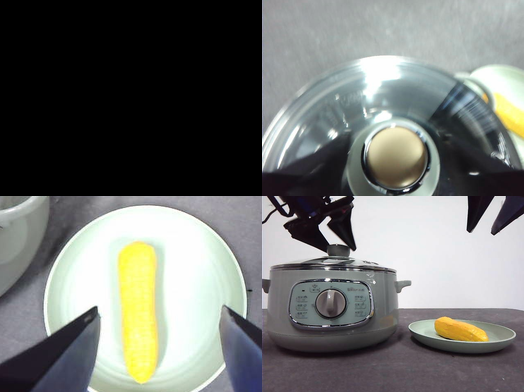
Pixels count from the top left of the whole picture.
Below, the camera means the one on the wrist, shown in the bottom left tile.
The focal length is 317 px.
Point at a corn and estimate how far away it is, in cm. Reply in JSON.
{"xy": [139, 310], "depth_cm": 29.9}
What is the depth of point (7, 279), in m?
0.303
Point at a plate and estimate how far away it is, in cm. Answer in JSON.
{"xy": [212, 261], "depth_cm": 34.5}
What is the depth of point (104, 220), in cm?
34.5
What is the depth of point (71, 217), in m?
0.373
